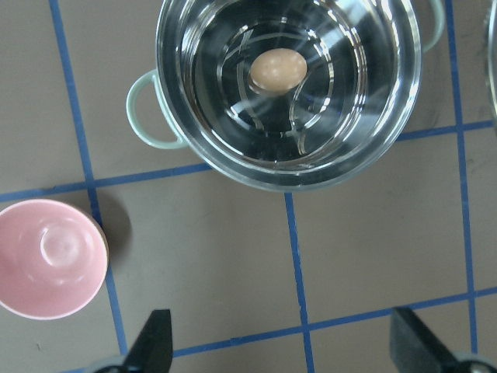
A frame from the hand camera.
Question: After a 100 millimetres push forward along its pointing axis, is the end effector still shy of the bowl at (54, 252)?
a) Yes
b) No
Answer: a)

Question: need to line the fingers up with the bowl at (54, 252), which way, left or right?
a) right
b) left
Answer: b)

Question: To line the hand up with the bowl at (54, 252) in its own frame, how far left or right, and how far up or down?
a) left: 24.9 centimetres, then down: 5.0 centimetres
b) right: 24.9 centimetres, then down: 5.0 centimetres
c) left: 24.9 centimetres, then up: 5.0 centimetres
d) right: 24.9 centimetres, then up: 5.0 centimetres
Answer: a)

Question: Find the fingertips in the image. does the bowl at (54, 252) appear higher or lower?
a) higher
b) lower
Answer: a)

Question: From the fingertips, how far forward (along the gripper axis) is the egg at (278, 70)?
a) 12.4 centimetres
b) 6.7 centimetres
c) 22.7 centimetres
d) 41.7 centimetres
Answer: c)

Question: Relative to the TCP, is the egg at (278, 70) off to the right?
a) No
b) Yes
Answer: b)

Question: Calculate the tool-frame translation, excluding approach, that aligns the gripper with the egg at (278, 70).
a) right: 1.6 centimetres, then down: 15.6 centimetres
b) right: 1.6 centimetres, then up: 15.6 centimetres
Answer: b)

